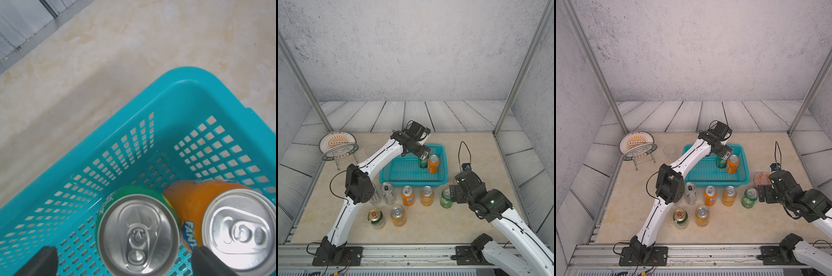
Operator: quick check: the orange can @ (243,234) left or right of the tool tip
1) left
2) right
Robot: 2
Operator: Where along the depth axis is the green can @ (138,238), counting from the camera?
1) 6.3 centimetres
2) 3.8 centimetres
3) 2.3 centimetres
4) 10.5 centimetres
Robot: 4
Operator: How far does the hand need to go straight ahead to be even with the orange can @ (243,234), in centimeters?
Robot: 0.9 centimetres
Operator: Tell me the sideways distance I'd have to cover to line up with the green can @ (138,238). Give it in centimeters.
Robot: Right: 1.2 centimetres
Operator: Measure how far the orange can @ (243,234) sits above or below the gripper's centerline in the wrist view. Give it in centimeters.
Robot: Up: 0.1 centimetres
